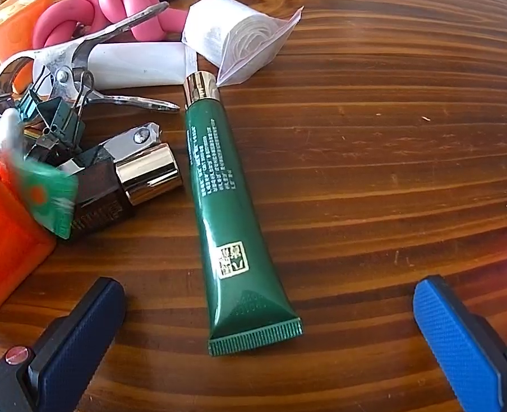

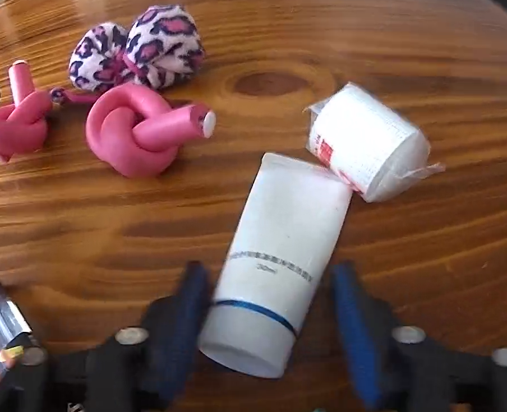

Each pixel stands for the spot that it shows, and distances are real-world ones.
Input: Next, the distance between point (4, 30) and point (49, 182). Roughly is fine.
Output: 35 centimetres
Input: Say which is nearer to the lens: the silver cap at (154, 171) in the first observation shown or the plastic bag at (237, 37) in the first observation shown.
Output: The silver cap
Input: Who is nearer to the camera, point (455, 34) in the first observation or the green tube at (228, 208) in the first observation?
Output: The green tube at (228, 208) in the first observation
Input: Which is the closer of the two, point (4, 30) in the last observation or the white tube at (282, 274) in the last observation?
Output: The white tube at (282, 274) in the last observation
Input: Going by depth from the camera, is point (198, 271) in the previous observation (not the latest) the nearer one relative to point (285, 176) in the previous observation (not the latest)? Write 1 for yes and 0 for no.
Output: 1
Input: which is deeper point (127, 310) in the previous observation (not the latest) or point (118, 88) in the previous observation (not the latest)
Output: Point (118, 88) in the previous observation (not the latest)
